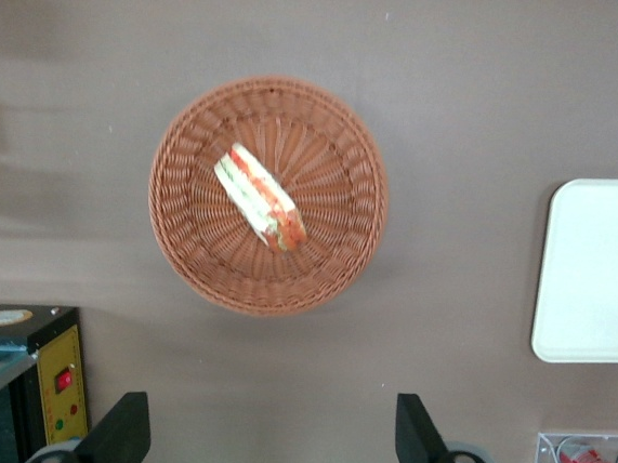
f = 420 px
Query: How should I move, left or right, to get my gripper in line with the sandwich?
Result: left
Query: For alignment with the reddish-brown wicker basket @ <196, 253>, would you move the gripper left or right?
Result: left
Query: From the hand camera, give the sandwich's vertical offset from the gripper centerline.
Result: 0.07 meters up
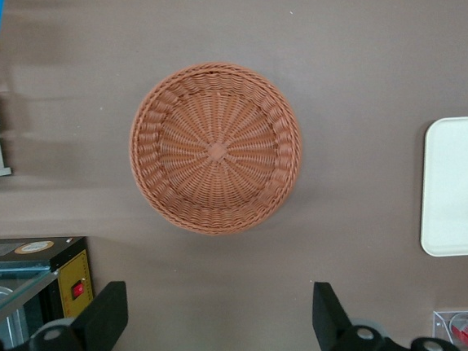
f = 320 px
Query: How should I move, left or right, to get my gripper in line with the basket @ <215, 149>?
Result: left
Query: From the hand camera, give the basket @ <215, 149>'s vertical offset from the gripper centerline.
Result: 0.05 meters up
